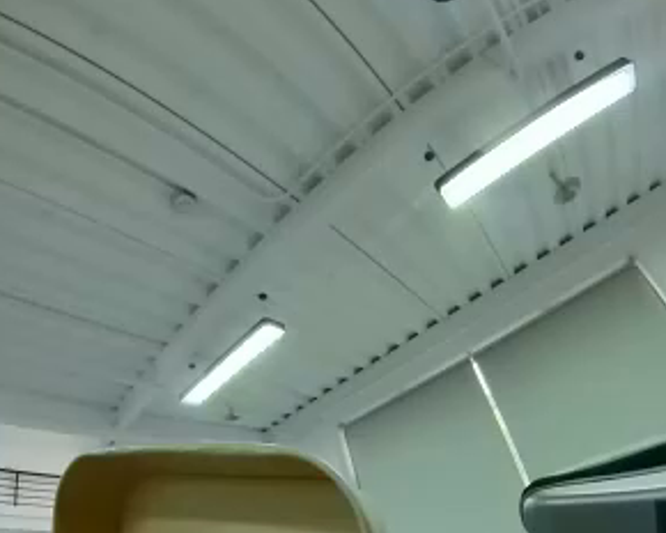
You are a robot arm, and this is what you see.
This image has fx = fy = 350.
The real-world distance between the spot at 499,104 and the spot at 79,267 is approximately 3.26 m.
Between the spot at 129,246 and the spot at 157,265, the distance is 0.26 m.
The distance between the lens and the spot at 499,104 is 2.00 m.
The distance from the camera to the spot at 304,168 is 2.32 m.
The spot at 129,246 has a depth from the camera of 2.62 m.
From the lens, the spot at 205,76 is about 1.89 m away.
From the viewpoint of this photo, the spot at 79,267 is 2.68 m away.
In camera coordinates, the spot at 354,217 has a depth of 2.56 m.
